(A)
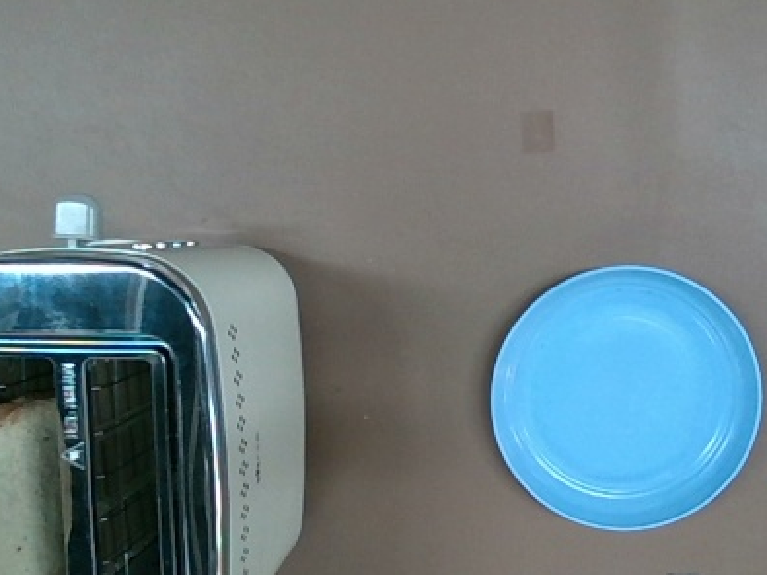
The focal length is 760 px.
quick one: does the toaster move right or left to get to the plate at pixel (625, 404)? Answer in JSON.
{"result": "right"}
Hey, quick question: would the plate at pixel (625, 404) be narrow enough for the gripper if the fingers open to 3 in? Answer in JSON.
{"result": false}
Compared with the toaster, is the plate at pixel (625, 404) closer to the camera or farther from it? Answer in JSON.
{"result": "farther"}
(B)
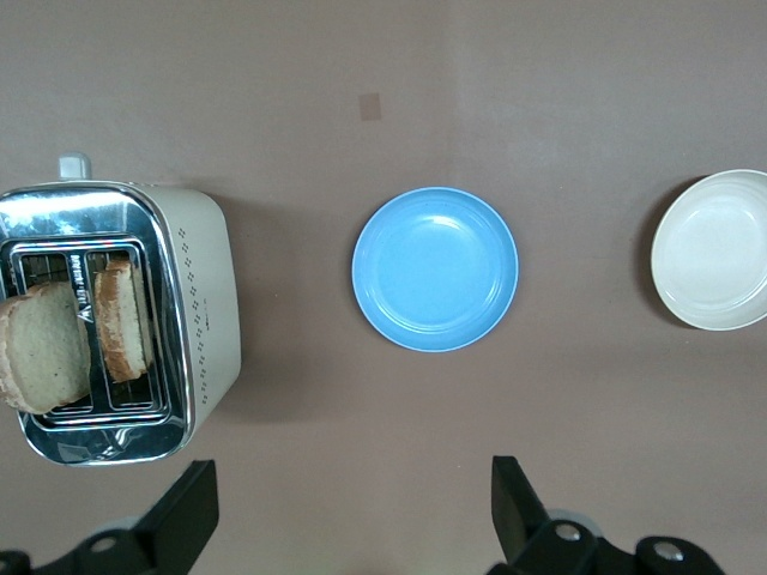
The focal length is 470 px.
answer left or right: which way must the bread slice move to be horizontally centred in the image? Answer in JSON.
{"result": "right"}
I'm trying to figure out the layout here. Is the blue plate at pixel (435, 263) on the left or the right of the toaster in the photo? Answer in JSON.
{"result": "right"}
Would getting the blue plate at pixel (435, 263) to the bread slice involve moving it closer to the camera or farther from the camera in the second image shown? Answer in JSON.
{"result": "closer"}
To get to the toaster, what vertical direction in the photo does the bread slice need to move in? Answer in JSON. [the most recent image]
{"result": "up"}
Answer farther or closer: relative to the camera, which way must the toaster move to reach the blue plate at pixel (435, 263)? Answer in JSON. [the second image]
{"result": "farther"}
